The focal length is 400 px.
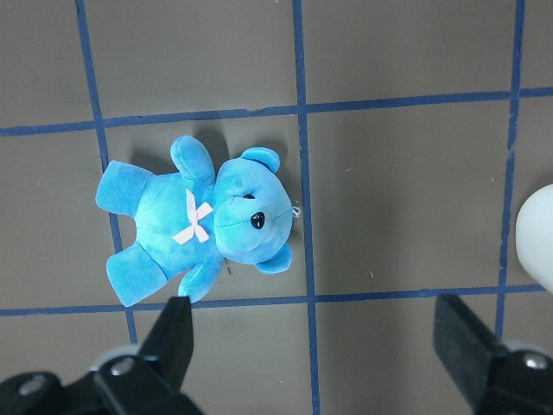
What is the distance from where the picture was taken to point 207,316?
500mm

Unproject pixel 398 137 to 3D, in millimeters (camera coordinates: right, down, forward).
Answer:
(135, -80, 457)

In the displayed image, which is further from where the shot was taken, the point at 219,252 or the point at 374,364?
the point at 374,364

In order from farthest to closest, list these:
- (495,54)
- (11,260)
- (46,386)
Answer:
(11,260) → (495,54) → (46,386)

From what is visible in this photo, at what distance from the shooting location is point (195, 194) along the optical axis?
41.9cm

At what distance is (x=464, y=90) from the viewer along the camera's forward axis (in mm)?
447

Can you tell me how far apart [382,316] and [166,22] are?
1.398 ft

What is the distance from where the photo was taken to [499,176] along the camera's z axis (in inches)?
18.19

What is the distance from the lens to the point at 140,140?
0.47 metres

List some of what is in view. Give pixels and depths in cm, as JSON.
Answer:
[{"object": "teddy bear", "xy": [199, 229], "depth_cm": 41.5}]

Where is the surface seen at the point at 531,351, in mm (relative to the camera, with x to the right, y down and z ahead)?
(68, 39, 108)

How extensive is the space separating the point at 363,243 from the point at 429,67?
0.699 feet

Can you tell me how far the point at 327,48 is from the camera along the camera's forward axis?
0.44m

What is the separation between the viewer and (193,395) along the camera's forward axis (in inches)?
20.35

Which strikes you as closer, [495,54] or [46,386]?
[46,386]

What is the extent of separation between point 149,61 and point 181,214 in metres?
0.18

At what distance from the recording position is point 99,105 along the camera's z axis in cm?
46.1

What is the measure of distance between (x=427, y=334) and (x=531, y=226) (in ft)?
0.57
